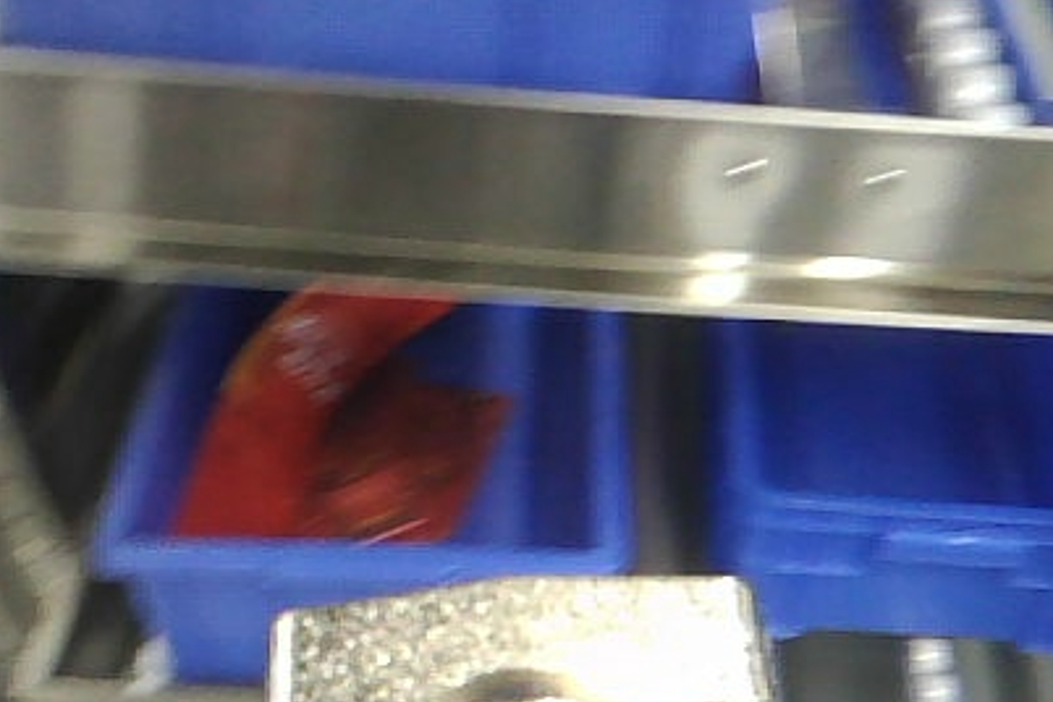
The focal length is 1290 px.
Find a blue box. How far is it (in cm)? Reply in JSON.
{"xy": [559, 9], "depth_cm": 52.1}
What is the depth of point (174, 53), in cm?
53.9
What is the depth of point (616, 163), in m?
0.556
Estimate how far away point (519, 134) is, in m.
0.548
